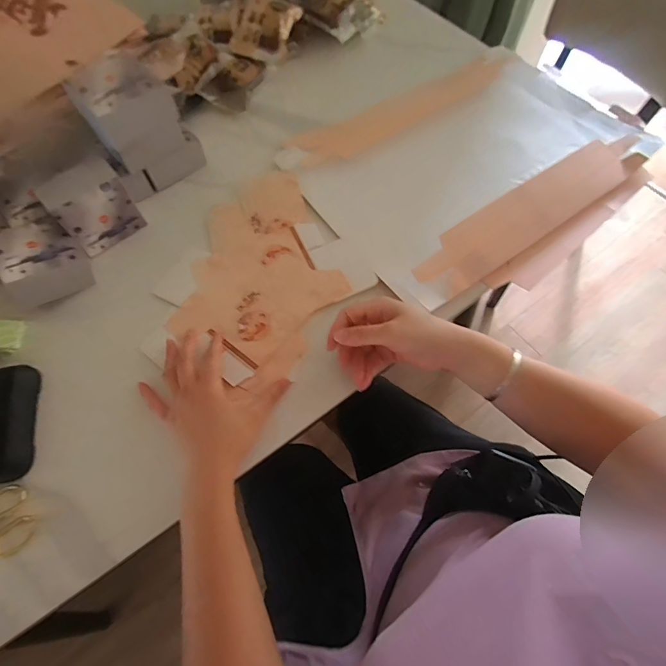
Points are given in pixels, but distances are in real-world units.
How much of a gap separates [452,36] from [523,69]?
6.43 inches

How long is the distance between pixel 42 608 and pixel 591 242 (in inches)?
63.02

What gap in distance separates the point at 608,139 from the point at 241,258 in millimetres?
573

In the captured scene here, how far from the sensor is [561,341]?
121.9 centimetres

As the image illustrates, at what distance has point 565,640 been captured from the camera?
22.0 centimetres

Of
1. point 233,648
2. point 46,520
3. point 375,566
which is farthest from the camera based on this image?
point 375,566

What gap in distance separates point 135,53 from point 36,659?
1696 mm

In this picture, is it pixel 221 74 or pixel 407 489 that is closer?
pixel 407 489

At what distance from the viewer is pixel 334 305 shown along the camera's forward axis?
473 millimetres

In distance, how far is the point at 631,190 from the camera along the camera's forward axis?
1.815 feet

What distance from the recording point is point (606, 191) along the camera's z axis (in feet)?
1.760

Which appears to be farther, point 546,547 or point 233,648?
point 233,648

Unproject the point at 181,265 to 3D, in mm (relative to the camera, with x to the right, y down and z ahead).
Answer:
(-196, -87, 504)

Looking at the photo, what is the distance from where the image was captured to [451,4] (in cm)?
137.2

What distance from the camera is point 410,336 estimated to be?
39.4 cm

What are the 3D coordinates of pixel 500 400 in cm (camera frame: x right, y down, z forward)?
(17.4, 6.9, 40.3)

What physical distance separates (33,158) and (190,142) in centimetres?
19.2

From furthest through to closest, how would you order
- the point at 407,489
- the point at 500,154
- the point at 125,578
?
the point at 125,578
the point at 500,154
the point at 407,489

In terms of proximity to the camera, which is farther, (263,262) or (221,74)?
(221,74)

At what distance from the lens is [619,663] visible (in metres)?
0.198

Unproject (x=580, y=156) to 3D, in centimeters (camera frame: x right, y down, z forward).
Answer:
(33.4, -23.9, 52.6)

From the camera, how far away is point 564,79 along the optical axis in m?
1.574

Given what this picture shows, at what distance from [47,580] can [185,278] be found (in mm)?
337
